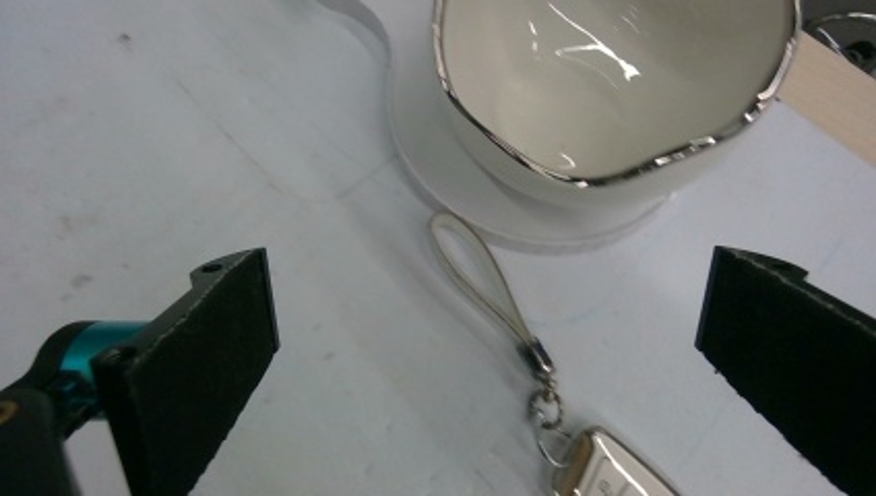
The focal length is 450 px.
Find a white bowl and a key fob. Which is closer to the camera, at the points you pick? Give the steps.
White bowl: pixel (600, 87), depth ≈ 23.4 cm
Key fob: pixel (604, 472), depth ≈ 18.3 cm
Depths: 18.3 < 23.4
Closer: key fob
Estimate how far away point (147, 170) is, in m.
0.233
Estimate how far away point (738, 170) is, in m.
0.244
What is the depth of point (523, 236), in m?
0.214
